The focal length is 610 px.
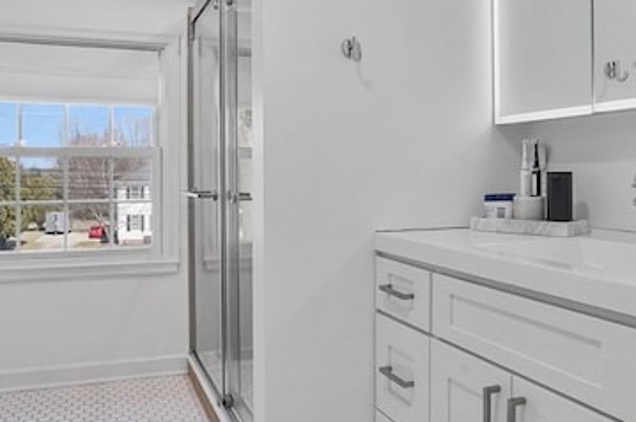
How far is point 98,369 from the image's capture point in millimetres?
3298

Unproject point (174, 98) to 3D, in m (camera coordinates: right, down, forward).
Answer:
(-0.79, -0.62, 3.31)

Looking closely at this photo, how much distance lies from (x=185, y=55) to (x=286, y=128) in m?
1.81

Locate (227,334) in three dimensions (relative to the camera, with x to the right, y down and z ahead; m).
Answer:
(-0.38, 0.51, 2.59)

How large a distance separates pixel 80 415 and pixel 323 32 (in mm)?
2144

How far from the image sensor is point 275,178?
171 cm

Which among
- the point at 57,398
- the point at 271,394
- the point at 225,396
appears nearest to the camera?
the point at 271,394

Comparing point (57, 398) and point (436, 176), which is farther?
point (57, 398)

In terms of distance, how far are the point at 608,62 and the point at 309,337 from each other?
3.70 feet

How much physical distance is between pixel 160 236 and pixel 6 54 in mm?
1253

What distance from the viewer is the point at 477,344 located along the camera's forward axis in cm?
138

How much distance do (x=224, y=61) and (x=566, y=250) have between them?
1630 millimetres

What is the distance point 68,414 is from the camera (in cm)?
289

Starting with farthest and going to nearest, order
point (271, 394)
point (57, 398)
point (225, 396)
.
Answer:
point (57, 398) → point (225, 396) → point (271, 394)

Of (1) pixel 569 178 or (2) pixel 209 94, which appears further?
(2) pixel 209 94

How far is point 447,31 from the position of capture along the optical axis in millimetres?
1891

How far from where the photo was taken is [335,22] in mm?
1745

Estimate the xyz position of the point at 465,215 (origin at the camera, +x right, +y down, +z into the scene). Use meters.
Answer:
(0.47, 0.01, 1.93)

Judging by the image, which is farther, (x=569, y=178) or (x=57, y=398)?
(x=57, y=398)

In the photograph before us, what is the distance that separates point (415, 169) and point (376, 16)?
1.56 ft

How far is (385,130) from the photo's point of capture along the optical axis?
1821 mm

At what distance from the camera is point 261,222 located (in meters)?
1.73

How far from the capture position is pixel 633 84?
156cm
